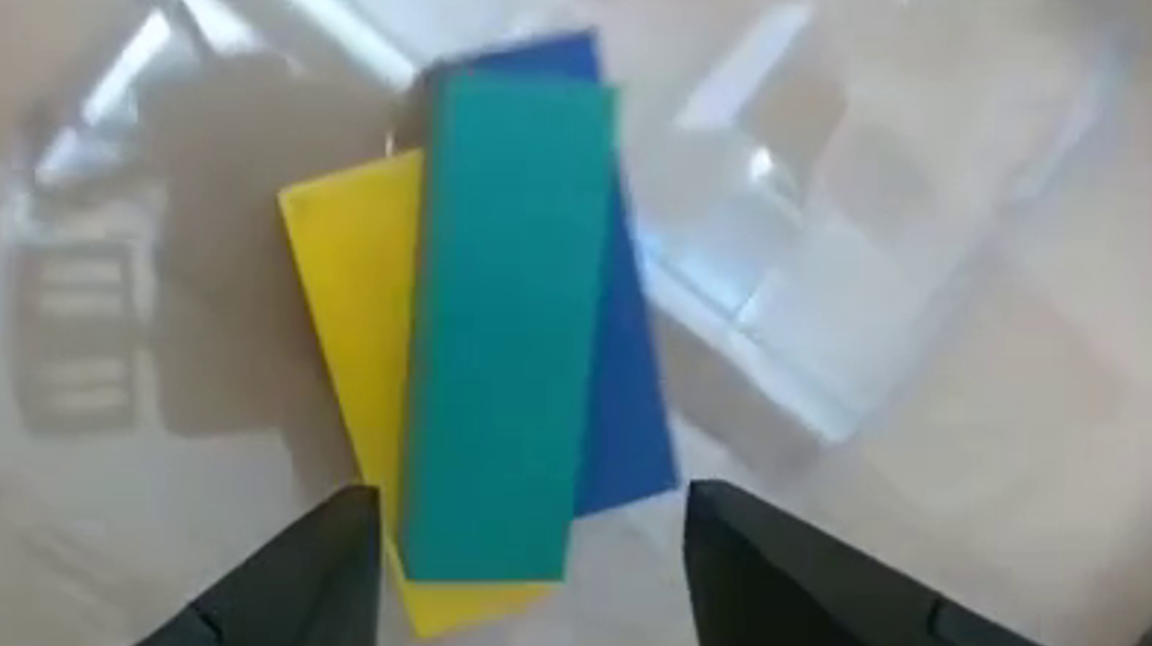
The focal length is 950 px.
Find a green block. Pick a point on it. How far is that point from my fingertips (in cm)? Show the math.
Where the fingertips would meet: at (534, 514), depth ≈ 10.9 cm
Green block: at (521, 138), depth ≈ 13.8 cm
Forward = object depth - fingertip depth = 13.8 - 10.9 = 2.9 cm
Right of the fingertips ≈ 0.1 cm
Down from the fingertips ≈ -5.0 cm
Total distance = √(forward² + right² + down²) = √(2.9² + 0.1² + (-5.0)²) = 5.8 cm
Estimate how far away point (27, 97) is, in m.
0.15
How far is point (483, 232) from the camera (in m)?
0.14
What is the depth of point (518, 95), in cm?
13.7
